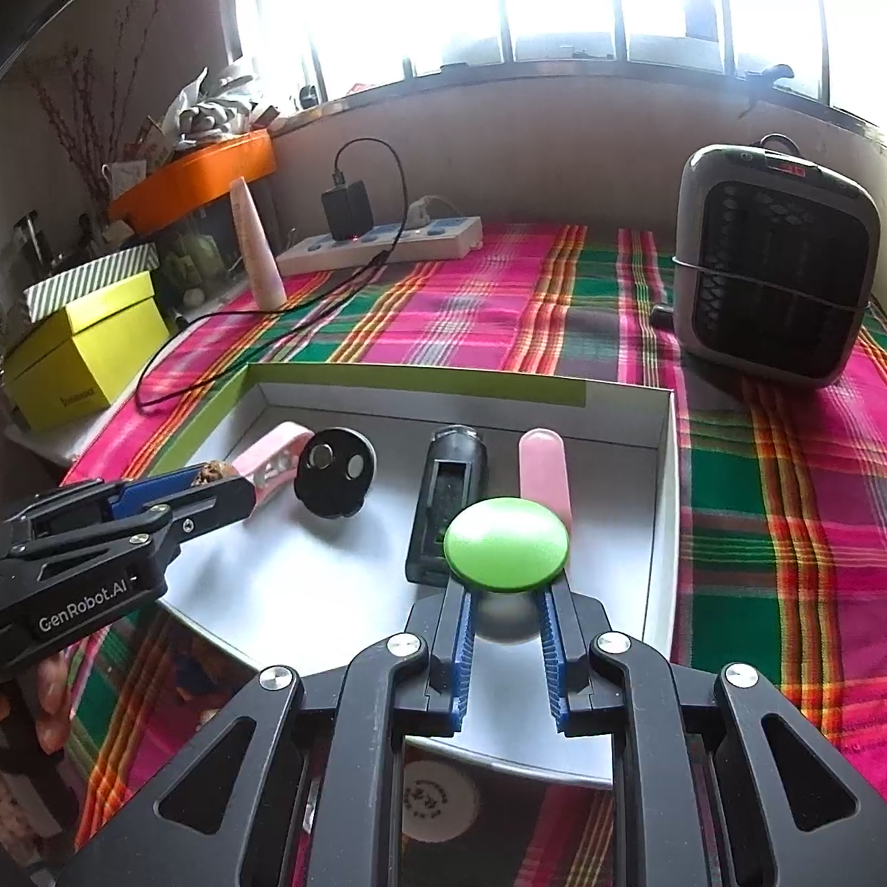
[request] What width must the gripper clear to close on the green-capped knob located at column 506, row 543 in m? Answer in a sentence.
[reply] The green-capped knob located at column 506, row 543 measures 0.033 m across.
[request] What depth does the camera see the green-capped knob located at column 506, row 543 at in m? Answer in a sentence.
[reply] The z-distance from the camera to the green-capped knob located at column 506, row 543 is 0.109 m.
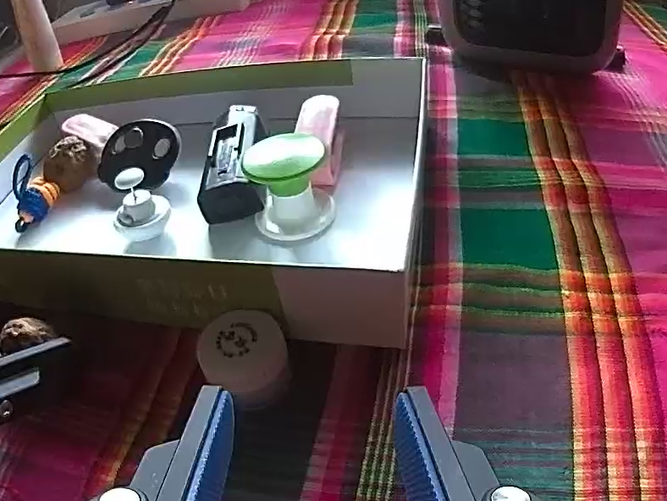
[request] What width must the gripper clear to close on the white round cap located at column 244, row 353 in m? Answer in a sentence.
[reply] The white round cap located at column 244, row 353 measures 0.026 m across.
[request] What depth does the camera see the white round cap located at column 244, row 353 at in m? Answer in a sentence.
[reply] The z-distance from the camera to the white round cap located at column 244, row 353 is 0.151 m.
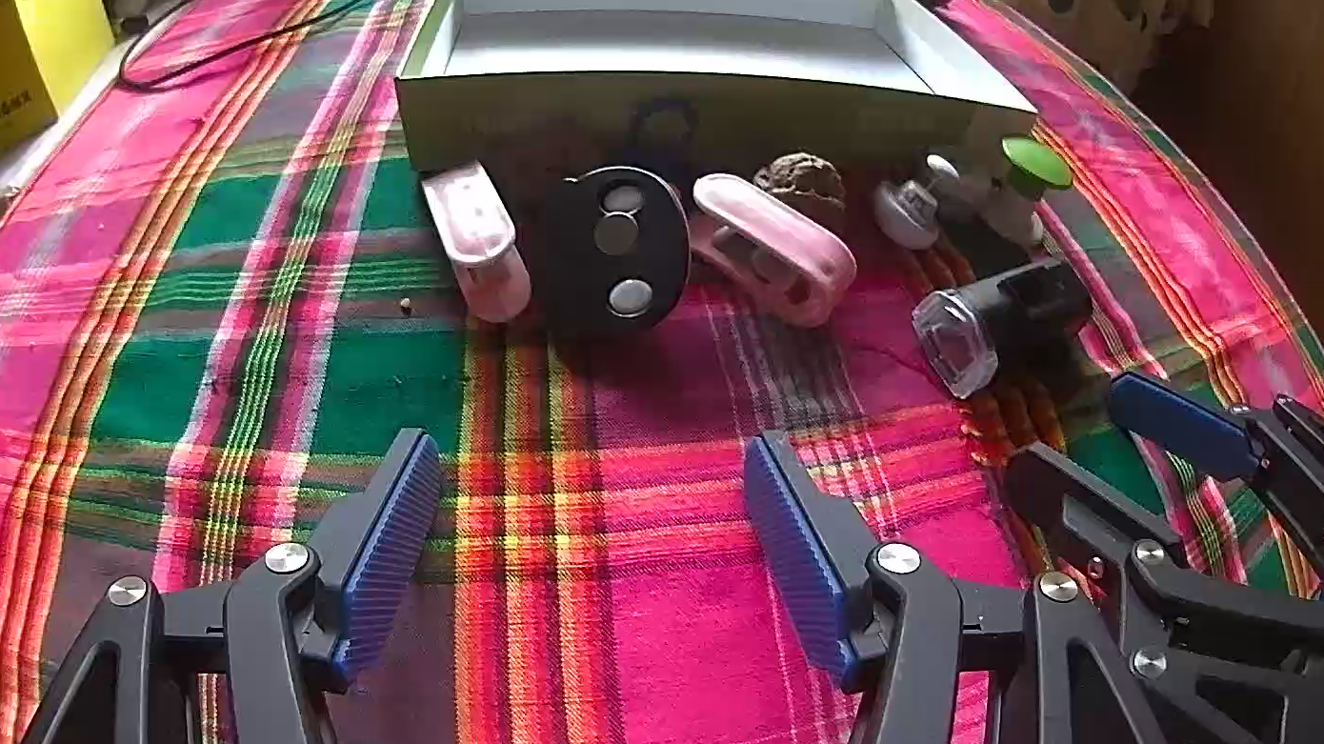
[request] What width must the gripper clear to close on the pink clip located at column 769, row 248 in m? Answer in a sentence.
[reply] The pink clip located at column 769, row 248 measures 0.025 m across.
[request] What depth does the camera see the pink clip located at column 769, row 248 at in m? Answer in a sentence.
[reply] The z-distance from the camera to the pink clip located at column 769, row 248 is 0.140 m.
